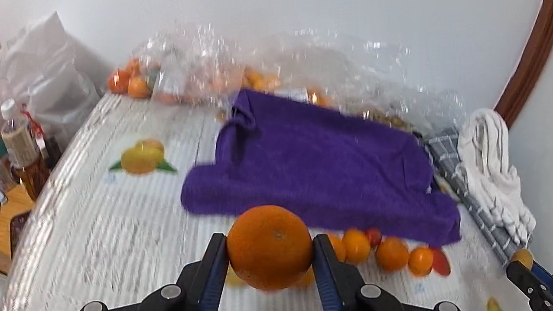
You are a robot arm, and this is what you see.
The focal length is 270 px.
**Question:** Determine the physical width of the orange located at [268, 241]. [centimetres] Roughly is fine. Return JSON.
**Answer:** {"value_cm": 4}

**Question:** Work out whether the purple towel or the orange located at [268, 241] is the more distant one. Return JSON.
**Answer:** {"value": "purple towel"}

